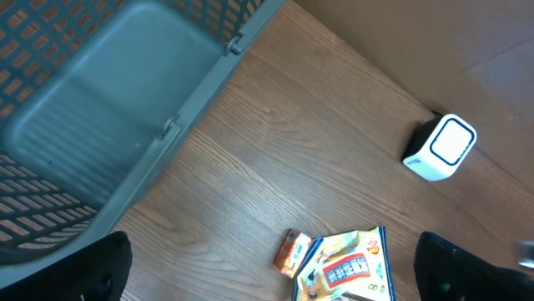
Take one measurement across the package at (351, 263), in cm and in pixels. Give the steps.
Physical span ≈ 16.7 cm
Edges: (301, 263), (389, 263)
Span in the image = 389 − 301 = 88 px
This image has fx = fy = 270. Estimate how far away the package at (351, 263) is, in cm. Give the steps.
Distance from the camera = focal length × physical span / span in the image = 270 × 16.7 / 88 = 51.2 cm
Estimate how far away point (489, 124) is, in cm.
59.8
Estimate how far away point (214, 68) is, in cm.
25.6
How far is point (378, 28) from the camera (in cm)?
57.2
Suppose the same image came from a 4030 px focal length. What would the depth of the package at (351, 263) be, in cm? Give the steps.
Distance from the camera = focal length × physical span / span in the image = 4030 × 16.7 / 88 = 764.8 cm
